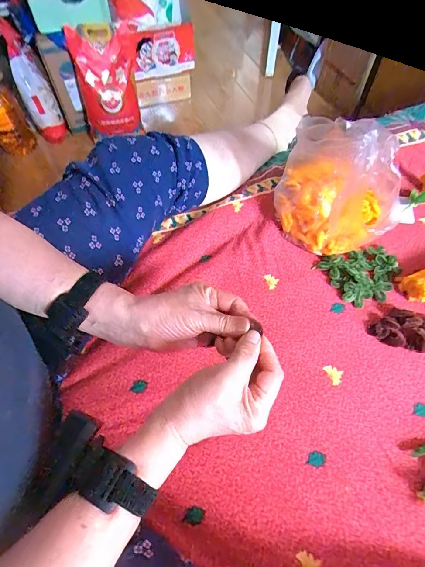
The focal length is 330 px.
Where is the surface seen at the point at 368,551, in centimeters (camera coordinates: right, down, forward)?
(16.1, 27.5, 33.7)

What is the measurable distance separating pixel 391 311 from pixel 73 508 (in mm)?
452

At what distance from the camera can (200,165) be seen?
555 mm

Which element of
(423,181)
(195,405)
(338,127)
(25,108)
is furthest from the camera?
(25,108)

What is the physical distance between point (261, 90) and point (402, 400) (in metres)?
2.15

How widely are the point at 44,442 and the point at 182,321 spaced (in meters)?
0.16

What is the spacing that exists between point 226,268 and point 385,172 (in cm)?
25.9

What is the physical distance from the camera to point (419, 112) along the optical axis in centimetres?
68.6

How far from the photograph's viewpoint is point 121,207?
47.0 cm

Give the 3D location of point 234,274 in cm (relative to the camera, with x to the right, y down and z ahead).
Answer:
(3.6, -1.5, 52.7)

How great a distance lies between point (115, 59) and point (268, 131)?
99.4 centimetres

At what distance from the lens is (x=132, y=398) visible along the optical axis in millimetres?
433

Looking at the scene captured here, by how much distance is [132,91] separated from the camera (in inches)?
55.75

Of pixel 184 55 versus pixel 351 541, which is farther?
pixel 184 55

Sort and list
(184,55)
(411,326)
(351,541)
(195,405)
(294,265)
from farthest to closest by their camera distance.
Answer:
(184,55) > (294,265) > (411,326) > (351,541) > (195,405)

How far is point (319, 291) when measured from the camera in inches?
19.96

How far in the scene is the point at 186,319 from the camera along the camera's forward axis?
12.65 inches

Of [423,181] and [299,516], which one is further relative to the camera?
[423,181]

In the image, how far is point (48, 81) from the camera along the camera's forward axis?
1.42 m

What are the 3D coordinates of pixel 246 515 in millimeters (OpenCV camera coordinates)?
(37, 251, 355)

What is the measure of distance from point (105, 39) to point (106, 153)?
3.824ft

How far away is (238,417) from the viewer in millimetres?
268

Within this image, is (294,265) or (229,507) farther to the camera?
(294,265)
